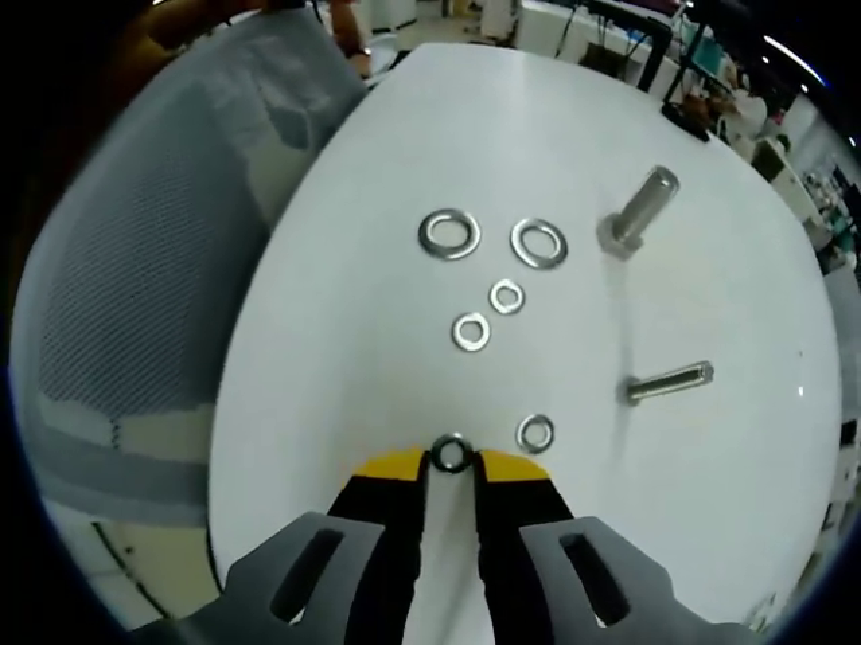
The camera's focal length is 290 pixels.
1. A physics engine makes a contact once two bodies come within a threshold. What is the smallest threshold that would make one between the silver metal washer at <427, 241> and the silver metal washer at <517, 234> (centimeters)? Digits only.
1.7
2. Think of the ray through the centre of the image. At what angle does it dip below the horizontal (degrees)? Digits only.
70
